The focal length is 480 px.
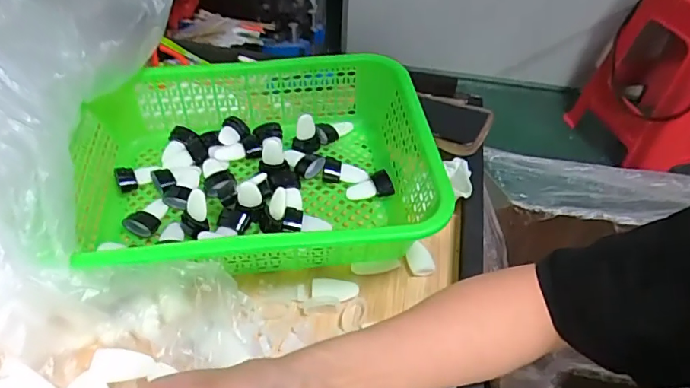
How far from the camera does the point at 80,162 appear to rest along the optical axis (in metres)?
0.489

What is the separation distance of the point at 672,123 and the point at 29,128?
62.86 inches

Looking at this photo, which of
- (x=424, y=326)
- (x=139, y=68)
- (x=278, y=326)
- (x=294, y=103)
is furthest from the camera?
(x=294, y=103)

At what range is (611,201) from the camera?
0.680m

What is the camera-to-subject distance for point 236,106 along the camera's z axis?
589 millimetres

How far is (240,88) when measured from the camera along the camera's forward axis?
57.7cm

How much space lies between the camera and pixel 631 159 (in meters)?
1.517

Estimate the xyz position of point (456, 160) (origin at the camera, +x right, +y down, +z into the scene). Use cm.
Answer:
(12.3, -3.7, 54.0)

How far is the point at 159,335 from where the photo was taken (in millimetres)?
397

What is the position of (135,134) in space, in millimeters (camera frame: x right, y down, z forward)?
(-249, -71, 570)

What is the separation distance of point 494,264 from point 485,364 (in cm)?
23.5

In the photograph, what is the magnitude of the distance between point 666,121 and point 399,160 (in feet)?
4.043

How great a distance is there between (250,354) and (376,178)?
0.757ft

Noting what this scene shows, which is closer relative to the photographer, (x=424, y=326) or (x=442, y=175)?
(x=424, y=326)

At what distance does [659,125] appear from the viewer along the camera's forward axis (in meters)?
1.429

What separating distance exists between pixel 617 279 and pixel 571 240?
330mm

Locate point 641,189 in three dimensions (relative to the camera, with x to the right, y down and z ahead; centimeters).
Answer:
(41.8, -0.7, 69.4)

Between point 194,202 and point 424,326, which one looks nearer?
point 424,326

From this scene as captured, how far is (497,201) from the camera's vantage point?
677mm

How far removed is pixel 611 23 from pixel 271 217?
1.940 metres

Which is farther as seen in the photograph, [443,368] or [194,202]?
[194,202]

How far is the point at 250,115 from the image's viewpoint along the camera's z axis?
0.599 metres

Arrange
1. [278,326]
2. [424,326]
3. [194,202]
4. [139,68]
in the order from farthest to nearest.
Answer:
[139,68] → [194,202] → [278,326] → [424,326]
